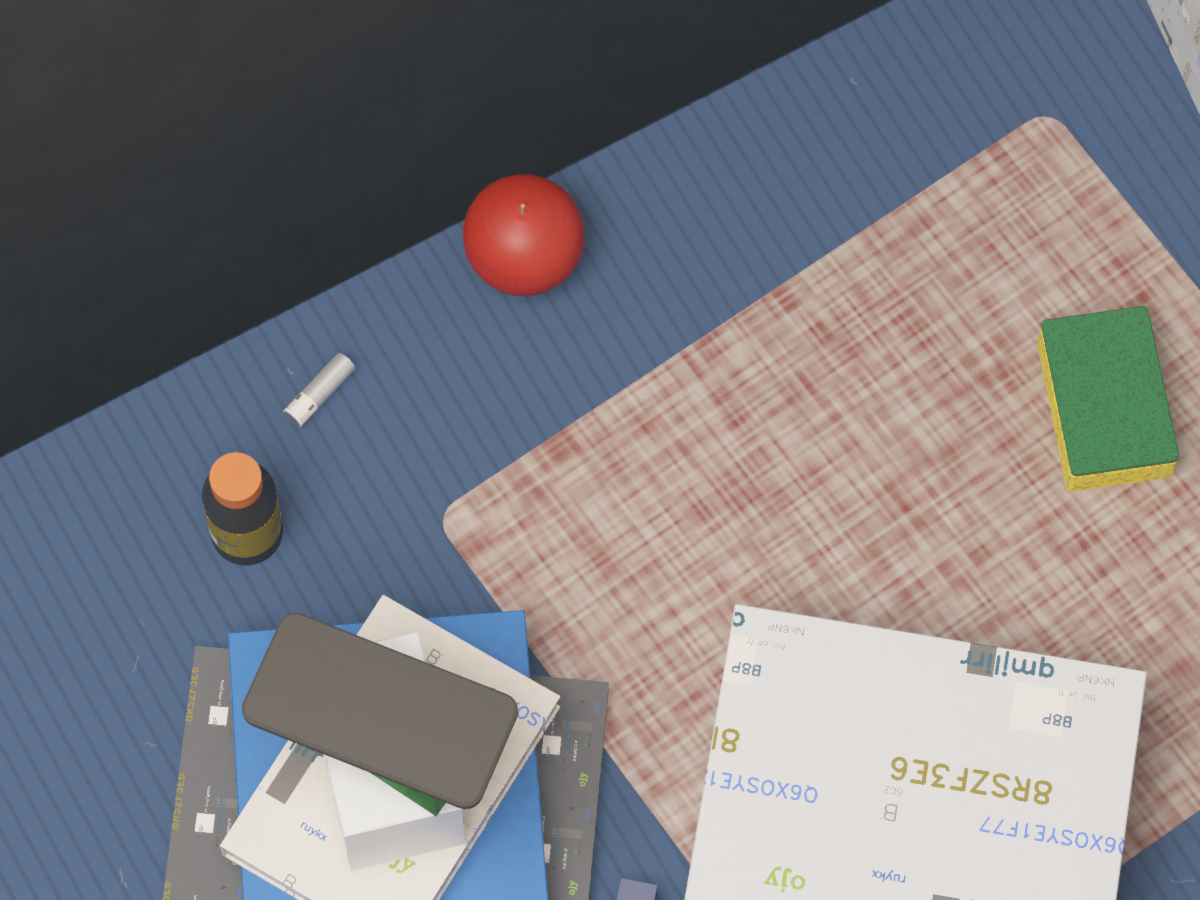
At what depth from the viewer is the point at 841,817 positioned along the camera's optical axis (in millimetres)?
2502

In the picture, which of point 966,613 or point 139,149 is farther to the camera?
point 139,149

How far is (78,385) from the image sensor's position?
10.160ft

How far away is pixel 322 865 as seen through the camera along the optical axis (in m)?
2.511

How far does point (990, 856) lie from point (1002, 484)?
0.880 ft

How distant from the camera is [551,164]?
10.488ft

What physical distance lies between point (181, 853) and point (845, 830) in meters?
0.388

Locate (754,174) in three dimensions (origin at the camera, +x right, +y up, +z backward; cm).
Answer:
(9.6, 17.0, -273.3)

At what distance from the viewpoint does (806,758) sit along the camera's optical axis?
2.514 meters

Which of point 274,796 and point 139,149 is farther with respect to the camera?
point 139,149

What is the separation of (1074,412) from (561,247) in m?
0.323

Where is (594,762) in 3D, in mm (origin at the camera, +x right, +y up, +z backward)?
(-3, -183, -2586)

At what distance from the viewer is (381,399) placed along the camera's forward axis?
2.679 m

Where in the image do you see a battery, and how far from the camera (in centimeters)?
(319, 389), 266.6 centimeters

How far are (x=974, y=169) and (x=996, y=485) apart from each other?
208 millimetres

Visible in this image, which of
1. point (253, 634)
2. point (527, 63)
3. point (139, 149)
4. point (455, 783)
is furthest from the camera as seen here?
point (527, 63)

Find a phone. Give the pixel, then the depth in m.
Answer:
(380, 710), 2.411 m

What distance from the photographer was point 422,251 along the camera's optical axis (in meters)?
2.714

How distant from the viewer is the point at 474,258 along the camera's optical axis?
266.4 cm
